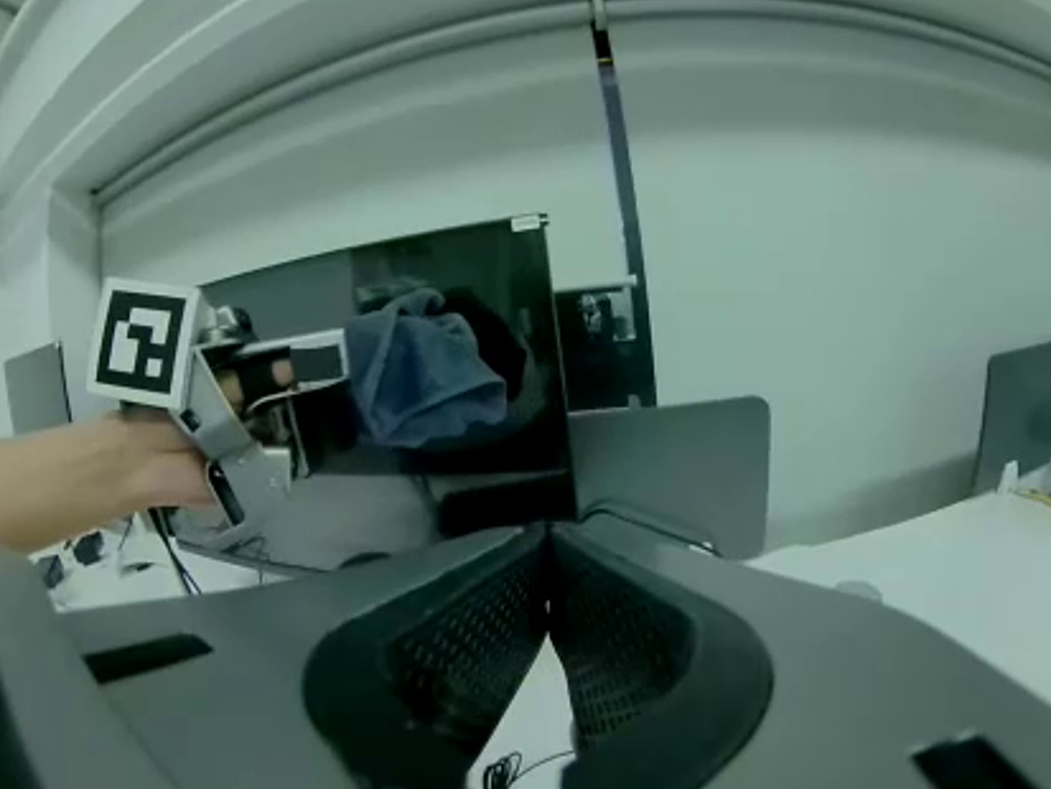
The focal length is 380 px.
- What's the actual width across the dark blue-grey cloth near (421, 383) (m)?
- 0.081 metres
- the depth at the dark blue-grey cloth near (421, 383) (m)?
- 0.227 metres
